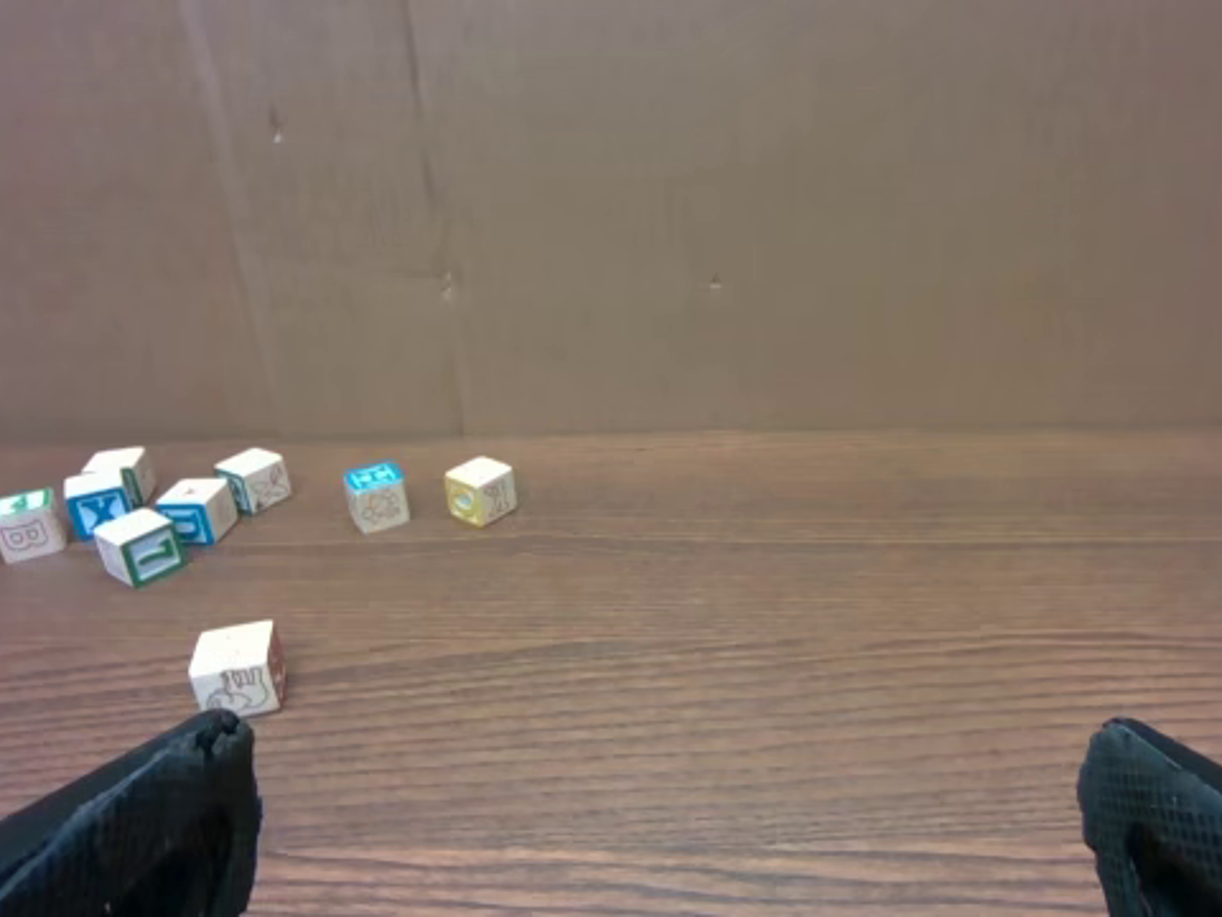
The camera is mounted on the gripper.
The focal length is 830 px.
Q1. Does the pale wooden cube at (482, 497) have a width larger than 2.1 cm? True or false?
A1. True

